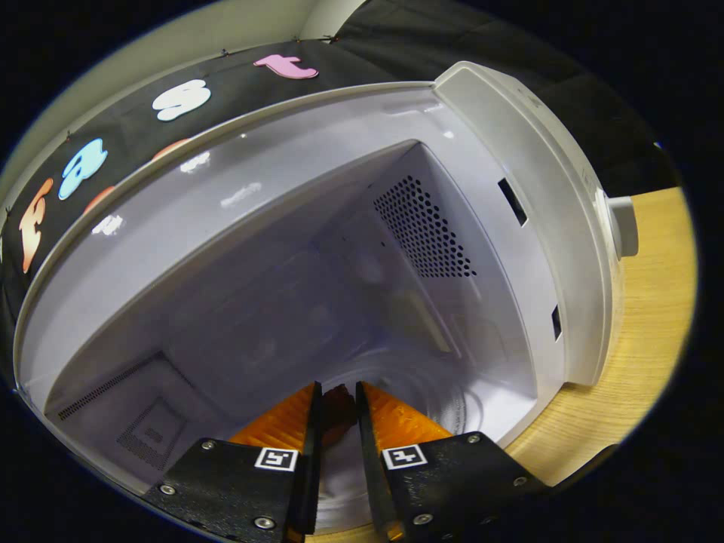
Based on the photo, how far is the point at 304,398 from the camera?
110mm

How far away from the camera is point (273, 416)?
8.8 cm

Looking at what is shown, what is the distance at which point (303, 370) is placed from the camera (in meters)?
0.24

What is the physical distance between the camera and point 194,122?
358mm

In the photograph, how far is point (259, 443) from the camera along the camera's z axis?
0.215 ft

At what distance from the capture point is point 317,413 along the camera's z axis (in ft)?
0.31

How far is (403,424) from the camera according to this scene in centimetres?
8.7

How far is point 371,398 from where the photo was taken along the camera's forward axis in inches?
4.47

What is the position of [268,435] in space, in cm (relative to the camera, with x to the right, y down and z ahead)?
(-3.6, 7.8, 7.2)

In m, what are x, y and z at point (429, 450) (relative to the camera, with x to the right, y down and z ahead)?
(0.026, 0.069, 0.058)

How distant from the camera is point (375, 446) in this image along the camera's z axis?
0.229 feet

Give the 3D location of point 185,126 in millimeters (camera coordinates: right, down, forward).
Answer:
(-401, -405, 350)
